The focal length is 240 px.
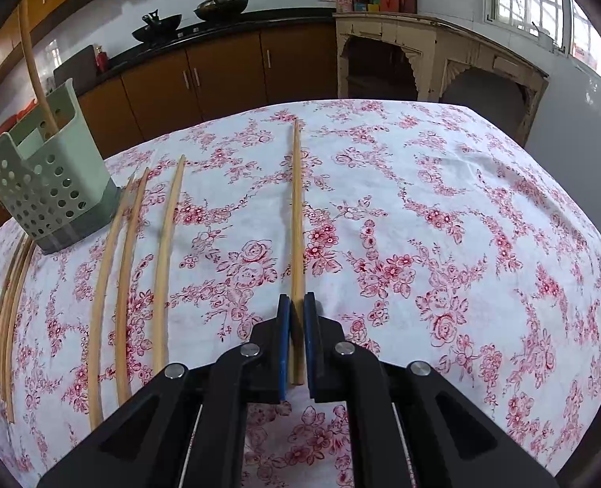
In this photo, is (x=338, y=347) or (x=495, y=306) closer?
(x=338, y=347)

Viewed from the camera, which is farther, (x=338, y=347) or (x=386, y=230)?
(x=386, y=230)

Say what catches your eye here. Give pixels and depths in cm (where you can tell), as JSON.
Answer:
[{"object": "worn white cupboard", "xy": [436, 58], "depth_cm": 45.1}, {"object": "single chopstick", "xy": [296, 205], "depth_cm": 17.7}, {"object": "green perforated utensil holder", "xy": [52, 189]}]

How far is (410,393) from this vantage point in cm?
5.9

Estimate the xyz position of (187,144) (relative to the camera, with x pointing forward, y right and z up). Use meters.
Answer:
(0.257, -0.136, 0.120)

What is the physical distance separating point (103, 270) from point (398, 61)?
1634 millimetres

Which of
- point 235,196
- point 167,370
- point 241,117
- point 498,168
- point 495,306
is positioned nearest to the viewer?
point 167,370

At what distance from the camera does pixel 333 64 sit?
109.4cm

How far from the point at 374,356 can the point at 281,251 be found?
0.09 meters

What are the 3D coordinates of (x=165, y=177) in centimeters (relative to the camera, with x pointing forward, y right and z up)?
(21.7, -13.8, 6.8)

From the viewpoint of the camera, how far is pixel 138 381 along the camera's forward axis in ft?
0.33

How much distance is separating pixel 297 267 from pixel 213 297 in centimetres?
5.3

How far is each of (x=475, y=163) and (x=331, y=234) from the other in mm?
210

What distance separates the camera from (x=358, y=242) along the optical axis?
15.6 centimetres

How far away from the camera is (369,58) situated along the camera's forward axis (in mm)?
1052

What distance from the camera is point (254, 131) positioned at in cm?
26.4

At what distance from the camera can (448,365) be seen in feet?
0.34

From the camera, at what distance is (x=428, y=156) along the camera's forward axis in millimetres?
224
